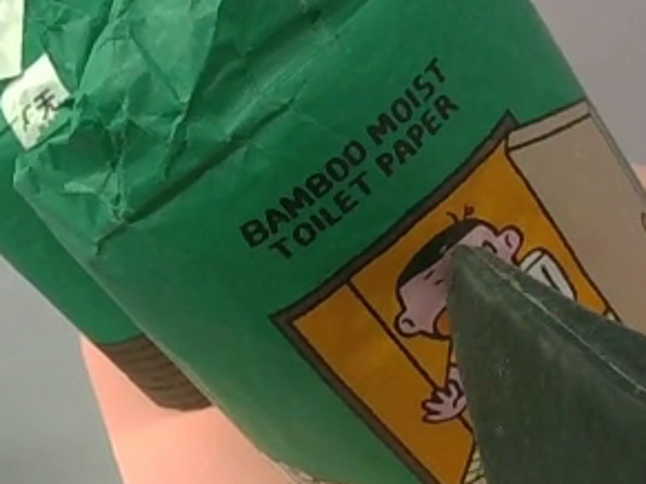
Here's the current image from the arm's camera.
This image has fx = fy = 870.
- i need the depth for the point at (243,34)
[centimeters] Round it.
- 13 centimeters
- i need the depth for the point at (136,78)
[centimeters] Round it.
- 13 centimeters
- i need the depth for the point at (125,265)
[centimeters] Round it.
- 14 centimeters
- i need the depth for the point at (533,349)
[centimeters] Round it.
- 11 centimeters
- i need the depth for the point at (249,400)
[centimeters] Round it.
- 17 centimeters
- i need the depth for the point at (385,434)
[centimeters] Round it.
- 16 centimeters
